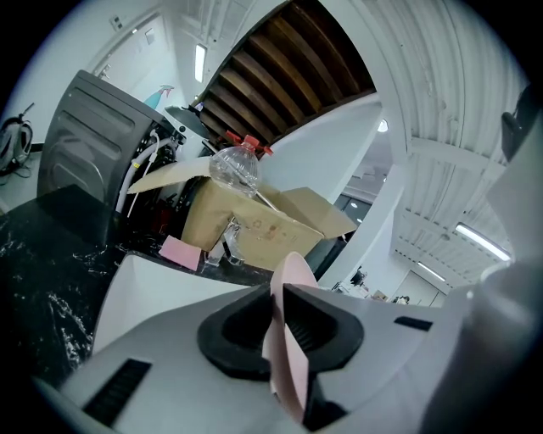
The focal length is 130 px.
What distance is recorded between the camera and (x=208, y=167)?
38.0 centimetres

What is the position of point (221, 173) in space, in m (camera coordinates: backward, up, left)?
(-0.446, 0.174, 0.198)

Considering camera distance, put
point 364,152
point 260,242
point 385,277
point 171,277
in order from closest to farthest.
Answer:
point 171,277
point 260,242
point 364,152
point 385,277

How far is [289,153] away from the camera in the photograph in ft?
5.282

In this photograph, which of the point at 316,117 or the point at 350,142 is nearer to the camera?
the point at 350,142

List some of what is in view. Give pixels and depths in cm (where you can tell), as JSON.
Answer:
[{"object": "clear plastic bottle", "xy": [234, 166]}, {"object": "cardboard box", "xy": [255, 224], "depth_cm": 42.7}, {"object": "plate", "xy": [295, 269]}]

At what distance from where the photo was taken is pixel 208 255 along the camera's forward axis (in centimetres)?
36.6

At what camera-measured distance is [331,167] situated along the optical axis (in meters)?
1.015

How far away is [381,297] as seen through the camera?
3745mm

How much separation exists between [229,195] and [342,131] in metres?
1.408

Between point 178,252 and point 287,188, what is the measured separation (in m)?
1.155

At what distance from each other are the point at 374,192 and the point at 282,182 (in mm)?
5404

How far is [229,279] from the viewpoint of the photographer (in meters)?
0.363

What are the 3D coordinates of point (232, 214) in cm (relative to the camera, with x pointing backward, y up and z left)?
(-38.5, 1.4, 12.6)

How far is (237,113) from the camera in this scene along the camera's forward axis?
1448 millimetres

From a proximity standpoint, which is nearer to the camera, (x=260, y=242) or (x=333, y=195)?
(x=260, y=242)

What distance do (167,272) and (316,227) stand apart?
65.2cm

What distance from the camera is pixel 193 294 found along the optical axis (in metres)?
0.244
